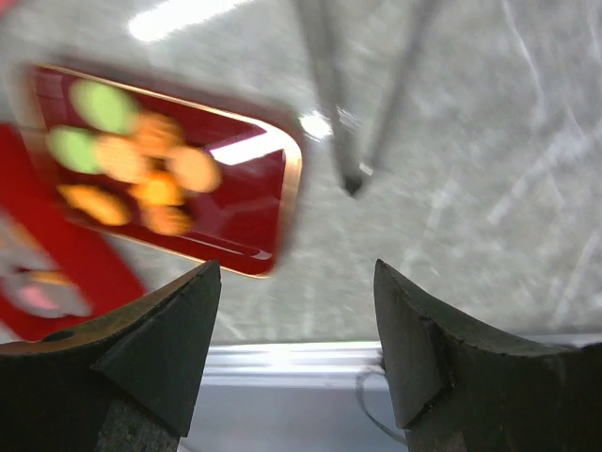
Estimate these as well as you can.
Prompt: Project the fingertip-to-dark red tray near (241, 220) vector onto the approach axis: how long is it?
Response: about 14.8 cm

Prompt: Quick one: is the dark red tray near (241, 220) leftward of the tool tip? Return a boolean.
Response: true

